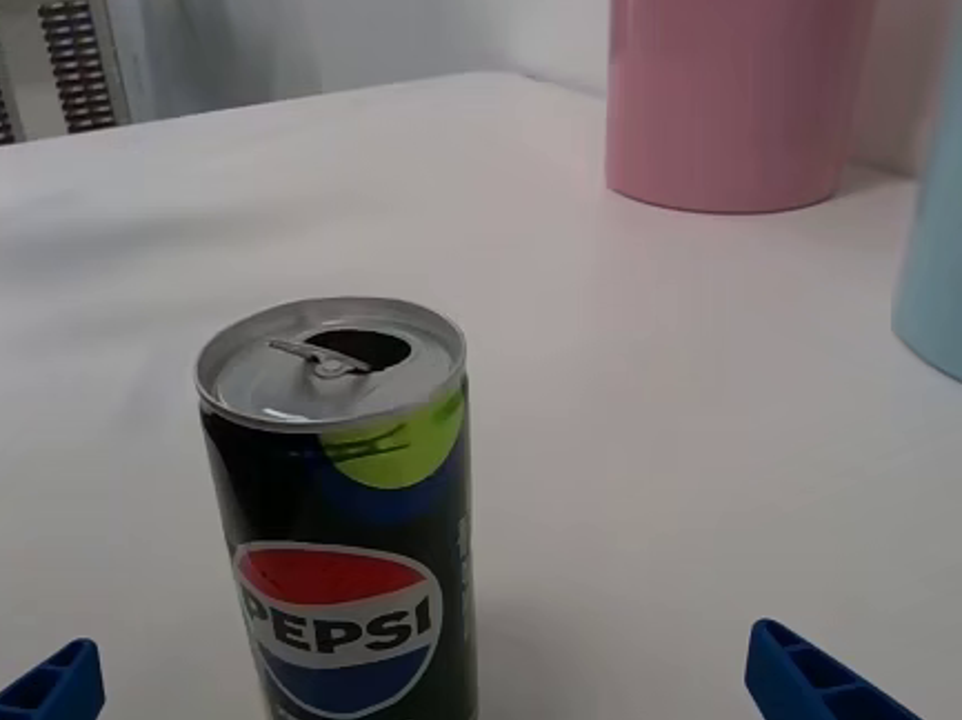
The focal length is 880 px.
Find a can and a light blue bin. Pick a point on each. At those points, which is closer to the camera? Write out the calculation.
Can: at (341, 470), depth ≈ 15.2 cm
Light blue bin: at (929, 292), depth ≈ 35.2 cm
Comparison: 15.2 < 35.2
Closer: can
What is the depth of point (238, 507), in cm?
16.3
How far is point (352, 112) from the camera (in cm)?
81.8
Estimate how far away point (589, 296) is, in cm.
43.4
